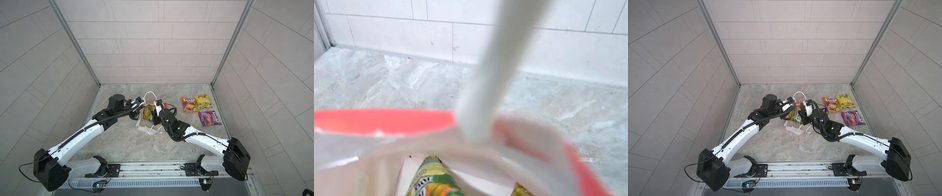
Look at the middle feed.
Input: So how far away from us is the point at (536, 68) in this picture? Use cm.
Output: It's roughly 58.6 centimetres from the lens.
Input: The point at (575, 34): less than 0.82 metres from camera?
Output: yes
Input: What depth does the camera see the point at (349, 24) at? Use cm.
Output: It's about 67.8 centimetres away.
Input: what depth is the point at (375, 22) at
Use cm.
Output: I'd say 64.8 centimetres.
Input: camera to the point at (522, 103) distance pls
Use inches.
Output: Roughly 19.7 inches.
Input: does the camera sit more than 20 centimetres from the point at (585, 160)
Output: yes
